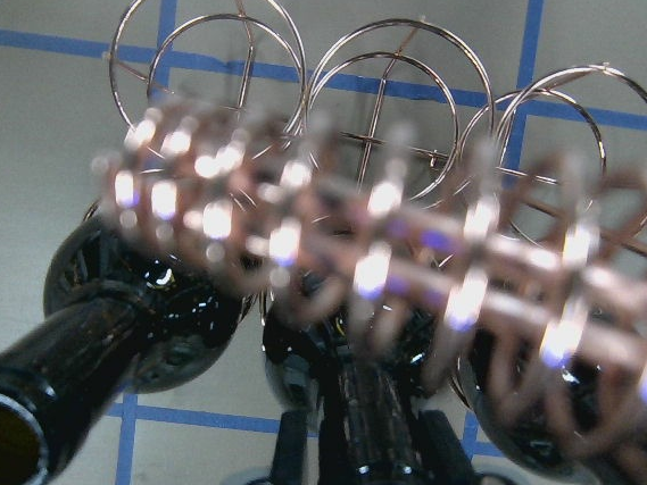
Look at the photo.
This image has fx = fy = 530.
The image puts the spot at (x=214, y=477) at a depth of 0.368 metres.
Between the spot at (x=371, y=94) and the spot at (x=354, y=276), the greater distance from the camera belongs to the spot at (x=371, y=94).
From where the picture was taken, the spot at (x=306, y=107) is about 0.340 metres away.
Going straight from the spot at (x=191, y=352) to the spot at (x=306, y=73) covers 0.220 metres.
